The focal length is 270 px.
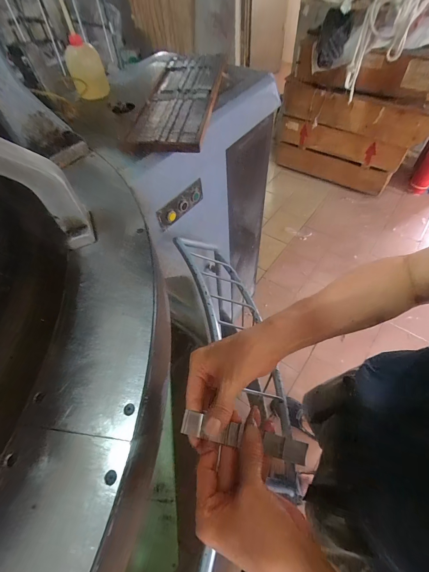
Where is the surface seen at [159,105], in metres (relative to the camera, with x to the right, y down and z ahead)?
(-0.129, -0.425, 0.636)

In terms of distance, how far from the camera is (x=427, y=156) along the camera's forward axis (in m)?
2.127

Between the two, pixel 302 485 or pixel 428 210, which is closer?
pixel 302 485

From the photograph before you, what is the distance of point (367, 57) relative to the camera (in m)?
1.633

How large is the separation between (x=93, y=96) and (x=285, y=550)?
0.945 m

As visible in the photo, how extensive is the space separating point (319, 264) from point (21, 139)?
1.760m

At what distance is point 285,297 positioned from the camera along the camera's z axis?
1.767 metres

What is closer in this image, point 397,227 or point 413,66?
point 413,66

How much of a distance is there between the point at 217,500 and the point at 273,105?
3.119ft

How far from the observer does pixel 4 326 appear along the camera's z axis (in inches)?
13.84

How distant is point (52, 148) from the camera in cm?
52.9

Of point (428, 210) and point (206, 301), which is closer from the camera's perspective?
point (206, 301)

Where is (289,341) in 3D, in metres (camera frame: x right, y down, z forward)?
(0.088, 0.066, 0.318)

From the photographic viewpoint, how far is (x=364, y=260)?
1.874 meters

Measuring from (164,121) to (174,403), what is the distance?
1043 millimetres

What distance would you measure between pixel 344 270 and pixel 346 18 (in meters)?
1.454

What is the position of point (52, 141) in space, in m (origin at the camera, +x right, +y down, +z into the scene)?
(-0.320, -0.286, 0.534)

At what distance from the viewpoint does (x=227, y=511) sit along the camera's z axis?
240mm

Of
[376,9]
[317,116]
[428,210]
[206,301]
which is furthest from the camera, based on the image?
[428,210]

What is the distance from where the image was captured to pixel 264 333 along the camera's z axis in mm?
309

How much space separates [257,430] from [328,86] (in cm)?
233.5

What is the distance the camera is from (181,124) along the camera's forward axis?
57.4cm

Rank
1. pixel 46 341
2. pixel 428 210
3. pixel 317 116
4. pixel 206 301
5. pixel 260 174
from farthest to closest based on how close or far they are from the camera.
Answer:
pixel 428 210 > pixel 317 116 > pixel 260 174 > pixel 206 301 > pixel 46 341
